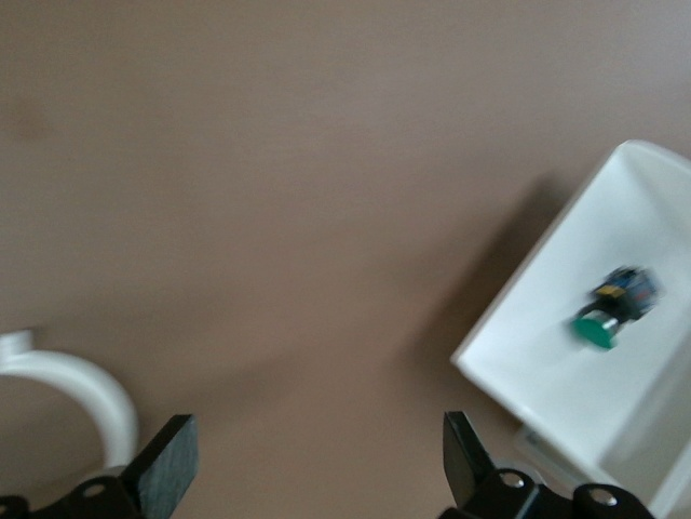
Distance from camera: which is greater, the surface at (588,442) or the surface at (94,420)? The surface at (588,442).
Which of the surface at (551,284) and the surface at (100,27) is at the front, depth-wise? The surface at (100,27).
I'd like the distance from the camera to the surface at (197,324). ~37.4 cm.
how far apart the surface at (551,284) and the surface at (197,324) ~33.2 cm.
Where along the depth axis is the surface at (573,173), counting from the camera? ~45.9 cm.
